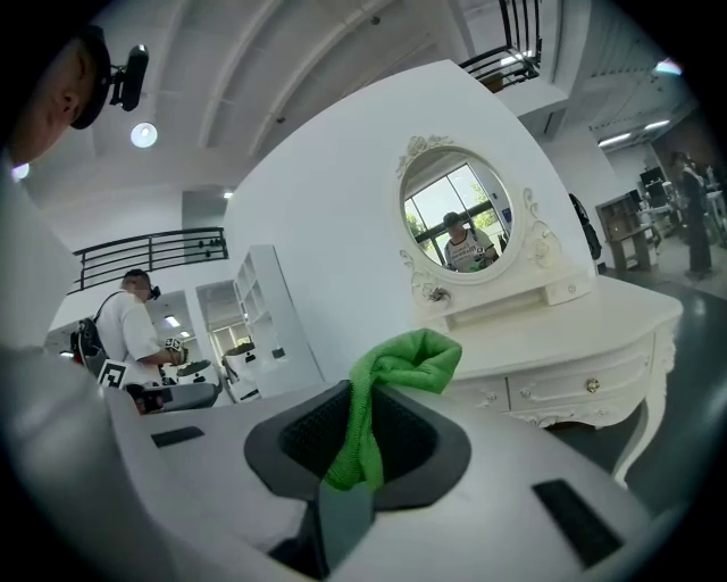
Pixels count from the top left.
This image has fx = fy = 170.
> Give me the depth of the spot at (265,175). [m] Roughly is fine.
1.6m
> The spot at (211,271) vs the spot at (297,346), which is nearer the lens?
the spot at (297,346)
> So how far away from us is the spot at (309,364) in this picture in m? Roughly is fine.
1.5m
> If I drew a straight line from the spot at (309,364) to the spot at (211,271), how long would it be in m? Roughly is fine.
2.8m
> Less than 2.9m between the lens and the spot at (253,262)? Reply YES or NO.
YES
> Judge whether the spot at (286,313) lies more than 0.9m away from the camera. Reply YES or NO.
YES
> What is the depth value of the spot at (297,310) in m? Roughly is fine.
1.6m
